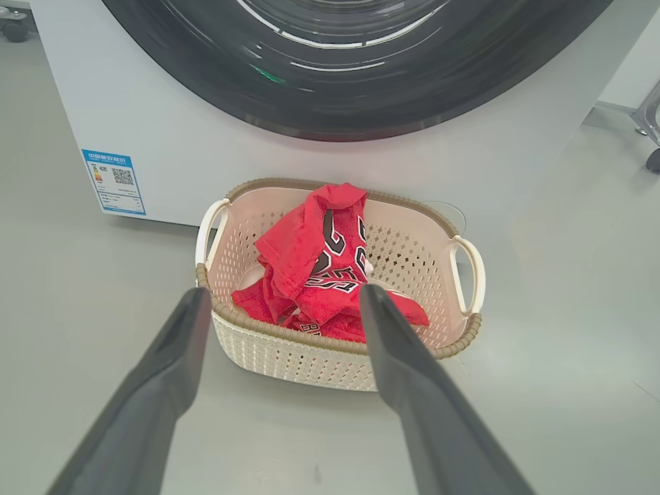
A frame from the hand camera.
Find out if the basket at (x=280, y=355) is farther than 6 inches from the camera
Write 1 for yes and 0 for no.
1
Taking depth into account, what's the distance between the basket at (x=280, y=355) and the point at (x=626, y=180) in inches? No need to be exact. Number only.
40
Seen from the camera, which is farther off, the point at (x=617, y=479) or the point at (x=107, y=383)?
point at (x=617, y=479)
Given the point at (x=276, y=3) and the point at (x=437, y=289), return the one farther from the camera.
point at (x=437, y=289)
